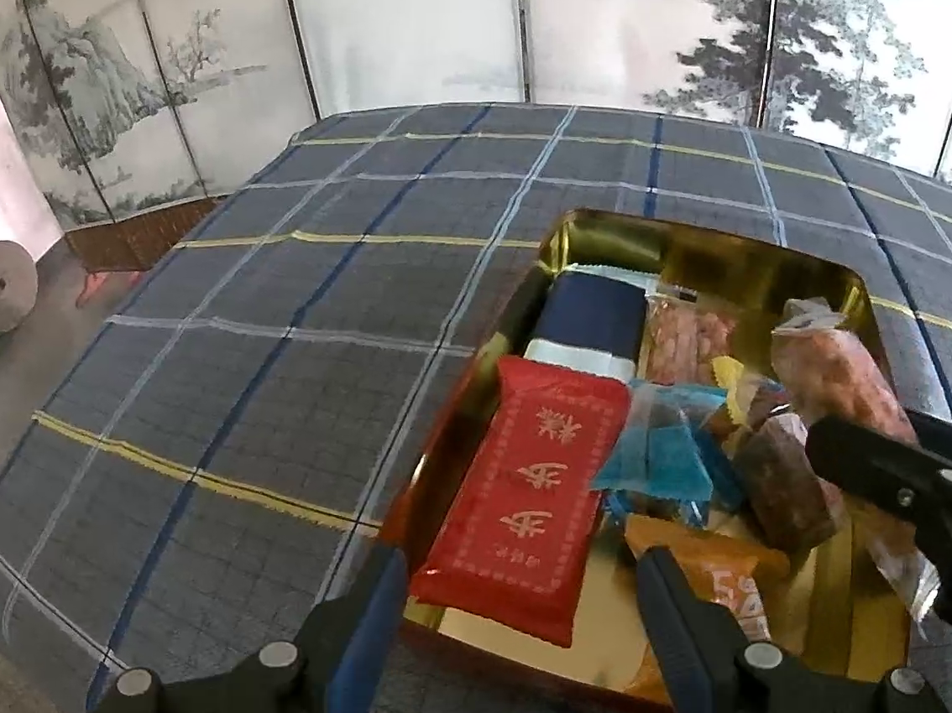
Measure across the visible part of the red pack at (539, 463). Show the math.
Real span ~ 10.6 cm
Edges: (489, 617), (571, 369)
Span in pixels = sqrt((571 - 489)**2 + (617 - 369)**2) = 261 px
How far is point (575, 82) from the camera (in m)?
0.91
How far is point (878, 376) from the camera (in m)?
0.13
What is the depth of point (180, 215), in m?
1.31
